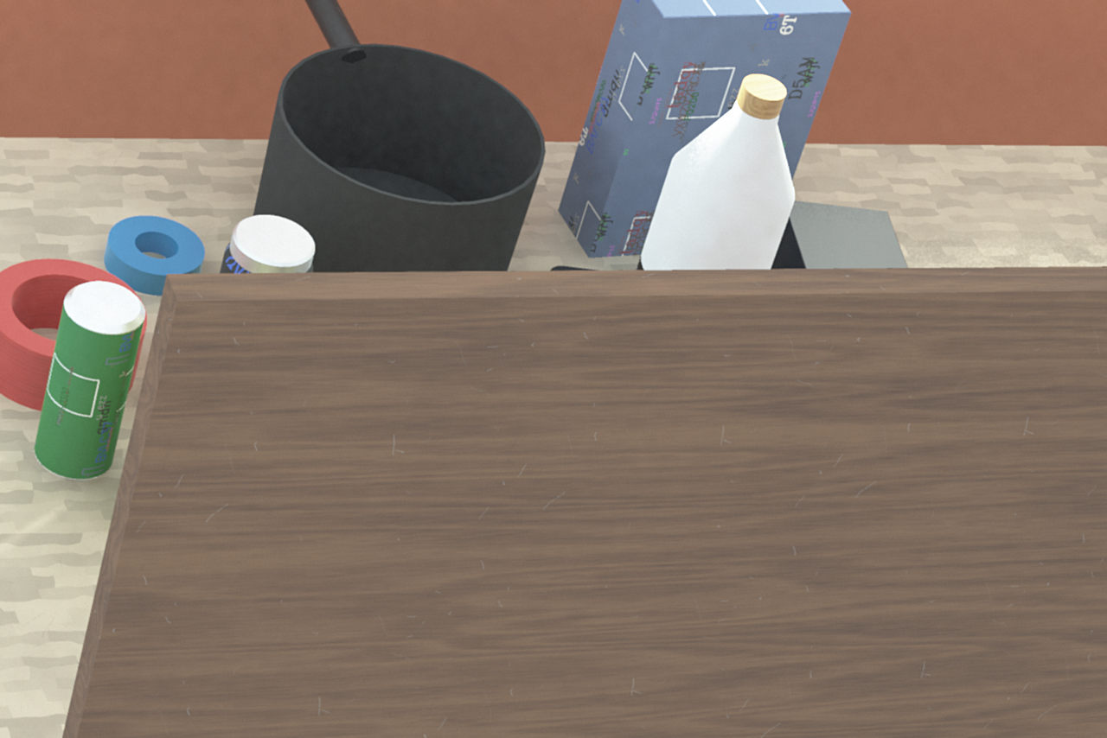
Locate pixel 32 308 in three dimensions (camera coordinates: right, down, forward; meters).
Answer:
(-0.362, -0.042, 2.455)

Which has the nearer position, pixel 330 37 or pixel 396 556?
pixel 396 556

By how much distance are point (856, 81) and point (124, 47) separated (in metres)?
0.668

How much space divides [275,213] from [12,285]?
0.757ft

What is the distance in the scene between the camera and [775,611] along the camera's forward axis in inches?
74.33

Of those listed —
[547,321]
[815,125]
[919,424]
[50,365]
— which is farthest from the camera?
[815,125]

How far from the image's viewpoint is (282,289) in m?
1.636

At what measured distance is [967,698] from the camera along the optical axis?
199.1 centimetres

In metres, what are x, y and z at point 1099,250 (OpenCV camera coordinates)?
(0.447, -0.097, 2.892)

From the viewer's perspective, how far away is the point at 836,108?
310.5 centimetres

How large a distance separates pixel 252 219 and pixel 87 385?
0.202 meters

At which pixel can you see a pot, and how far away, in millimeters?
[401,150], 2708 millimeters

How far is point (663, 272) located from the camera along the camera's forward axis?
5.654ft

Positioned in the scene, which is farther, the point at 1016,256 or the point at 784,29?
the point at 1016,256

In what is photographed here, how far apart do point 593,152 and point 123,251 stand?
379mm

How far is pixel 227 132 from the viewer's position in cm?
290.2

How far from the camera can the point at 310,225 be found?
2.541 metres

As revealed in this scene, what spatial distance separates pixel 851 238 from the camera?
2638 mm
